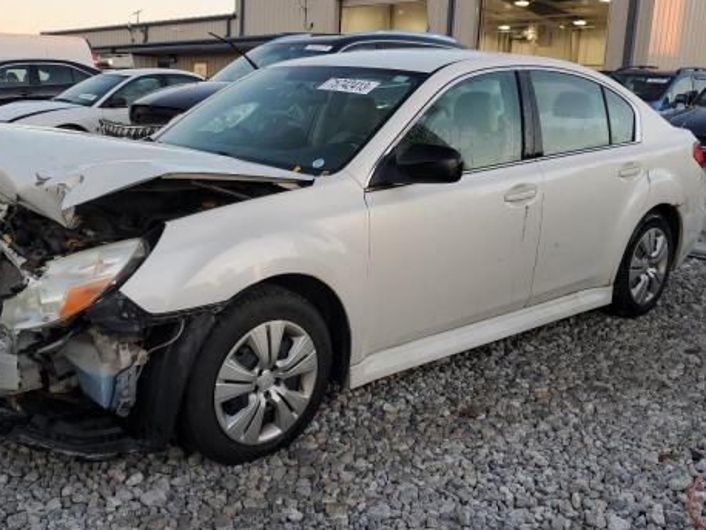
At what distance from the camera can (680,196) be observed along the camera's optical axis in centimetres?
535

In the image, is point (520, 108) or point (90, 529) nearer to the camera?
point (90, 529)

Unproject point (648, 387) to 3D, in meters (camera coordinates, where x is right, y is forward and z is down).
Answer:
(1.57, 4.34, 0.66)

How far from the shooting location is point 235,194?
3.17 metres

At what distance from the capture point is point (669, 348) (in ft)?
16.2

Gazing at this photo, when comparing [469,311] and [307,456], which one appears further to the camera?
[469,311]

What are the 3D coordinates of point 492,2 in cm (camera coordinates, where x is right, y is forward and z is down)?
(410, 2368, -776)

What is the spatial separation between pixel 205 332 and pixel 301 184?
2.55 feet

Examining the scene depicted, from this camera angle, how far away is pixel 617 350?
15.9 feet

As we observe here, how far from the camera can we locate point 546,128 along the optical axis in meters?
4.40

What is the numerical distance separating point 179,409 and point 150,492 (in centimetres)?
36

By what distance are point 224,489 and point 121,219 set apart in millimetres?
1131

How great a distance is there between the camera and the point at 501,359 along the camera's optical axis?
4.58 meters

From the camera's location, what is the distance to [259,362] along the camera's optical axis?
3142 millimetres

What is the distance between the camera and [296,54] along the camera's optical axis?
8.85 m

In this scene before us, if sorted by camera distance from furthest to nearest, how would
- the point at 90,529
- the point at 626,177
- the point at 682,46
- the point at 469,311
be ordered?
the point at 682,46 > the point at 626,177 > the point at 469,311 > the point at 90,529

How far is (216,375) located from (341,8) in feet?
82.3

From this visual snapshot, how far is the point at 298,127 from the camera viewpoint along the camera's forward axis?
3.94 metres

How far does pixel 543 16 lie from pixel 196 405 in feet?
87.0

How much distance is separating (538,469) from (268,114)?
2176 mm

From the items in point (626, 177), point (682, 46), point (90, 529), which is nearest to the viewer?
point (90, 529)

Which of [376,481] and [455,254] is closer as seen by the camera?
[376,481]

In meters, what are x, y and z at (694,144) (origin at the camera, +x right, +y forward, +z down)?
(2.33, 5.58, -0.83)
